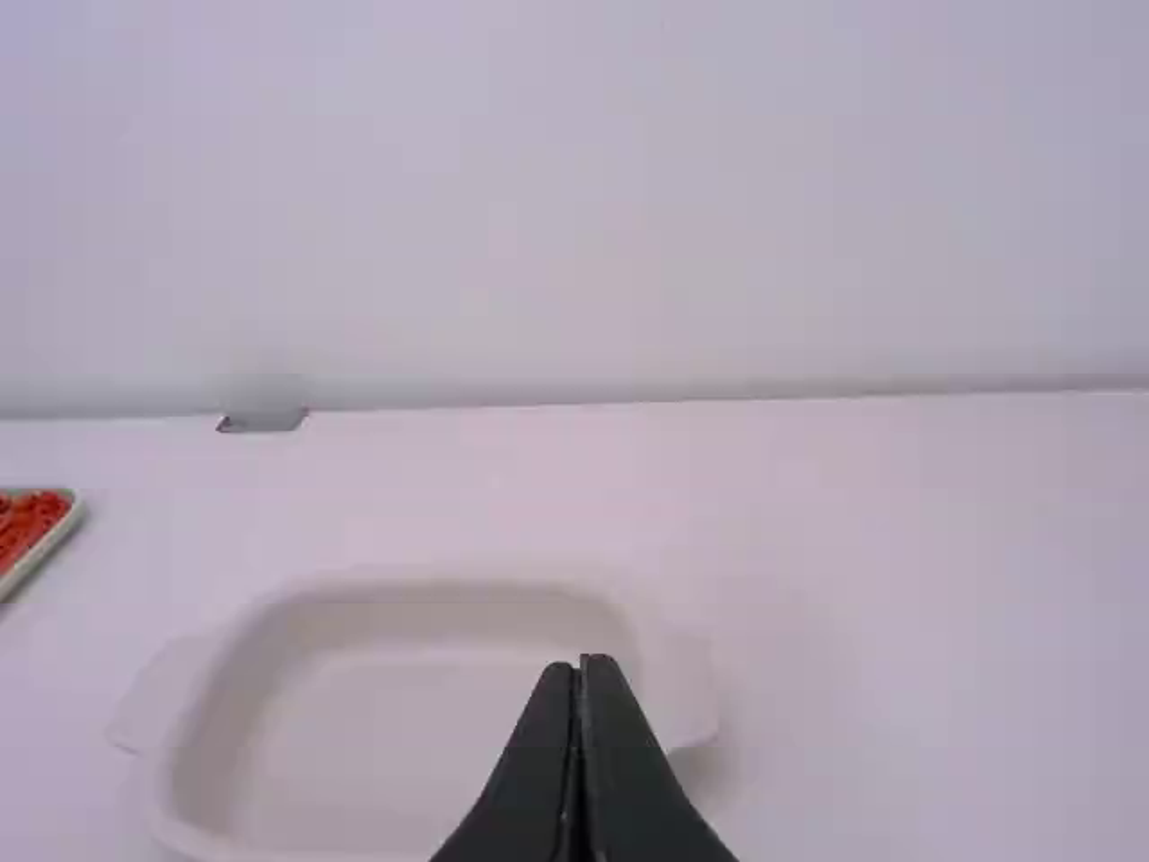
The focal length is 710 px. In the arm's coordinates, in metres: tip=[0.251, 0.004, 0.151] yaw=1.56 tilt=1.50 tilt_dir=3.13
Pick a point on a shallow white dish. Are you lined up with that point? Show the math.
Shallow white dish: pixel (336, 726)
Going straight down, the gripper lands: below the image
Error right in the image: about -0.114 m
Error up in the image: about 0.145 m
Image right, in the arm's axes = (cos(yaw), sin(yaw)) = (cos(1.56), sin(1.56)) = (0.011, 1.000)
Image up, in the arm's axes = (-sin(yaw), cos(yaw)) = (-1.000, 0.011)
Move = error right * image right + error up * image up = -0.114 * (0.011, 1.000) + 0.145 * (-1.000, 0.011) = (-0.146, -0.112) m
Target = tip + move = (0.251, 0.004) + (-0.146, -0.112) = (0.105, -0.108) m
Distance to move = sqrt((-0.146)^2 + (-0.112)^2) = 0.184 m
Lined up (within 0.02 m)? 0.184 >= 0.02, so no
